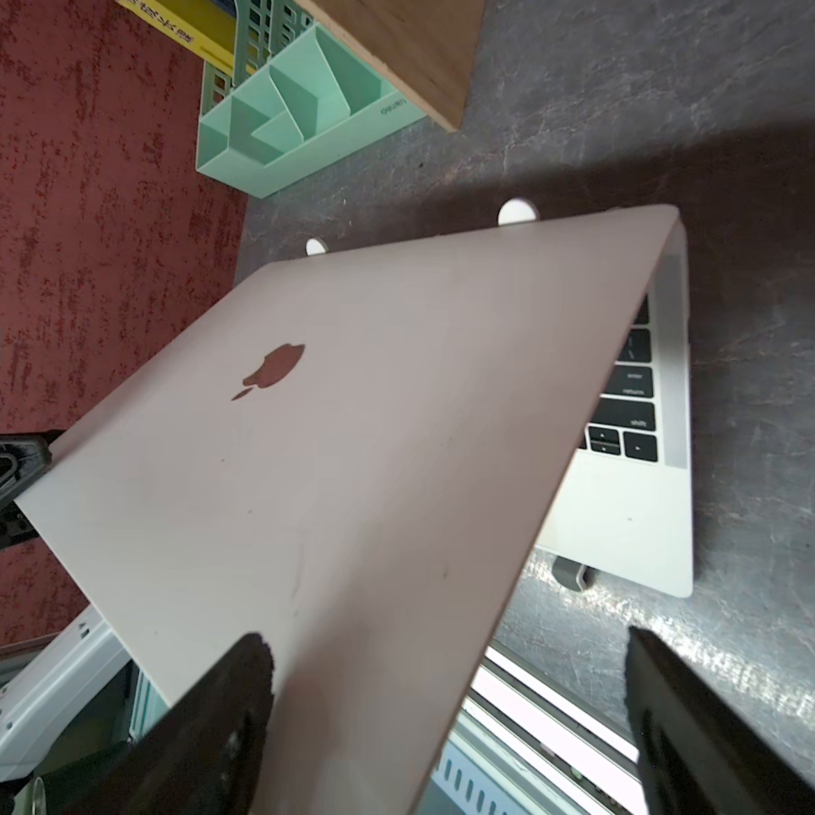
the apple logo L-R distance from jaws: left 8 centimetres
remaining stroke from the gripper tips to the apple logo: 15 centimetres
